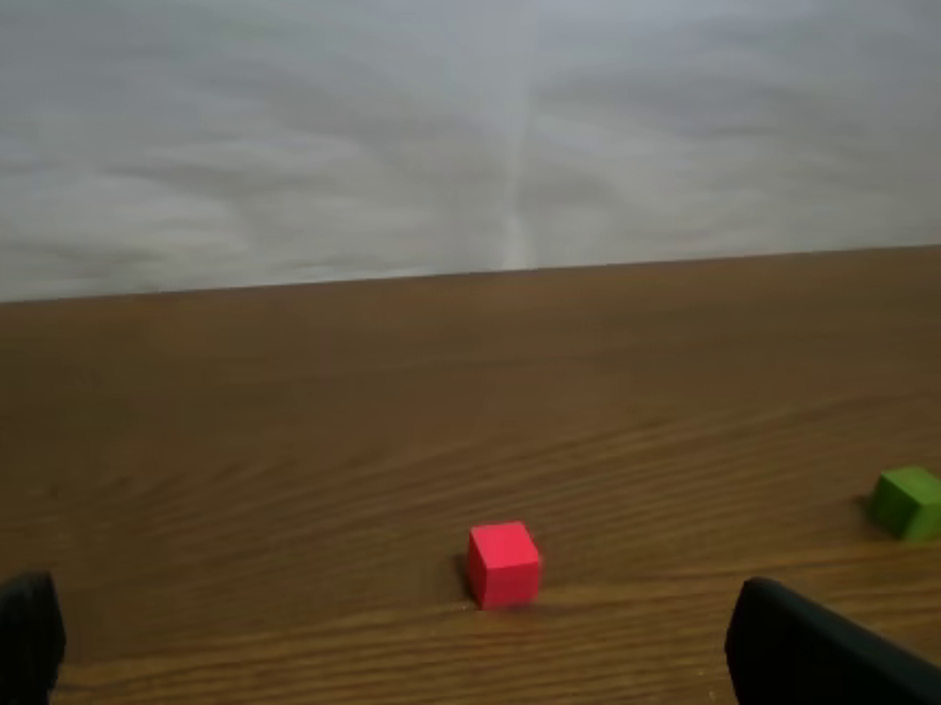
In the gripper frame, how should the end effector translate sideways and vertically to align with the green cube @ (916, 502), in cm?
25.8 cm right / 14.7 cm down
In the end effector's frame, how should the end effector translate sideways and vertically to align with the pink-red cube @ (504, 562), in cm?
4.2 cm right / 14.3 cm down
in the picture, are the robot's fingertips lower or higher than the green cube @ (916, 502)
lower
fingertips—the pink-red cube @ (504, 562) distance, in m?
0.225 m
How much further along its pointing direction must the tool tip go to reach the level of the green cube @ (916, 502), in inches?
9.1 in
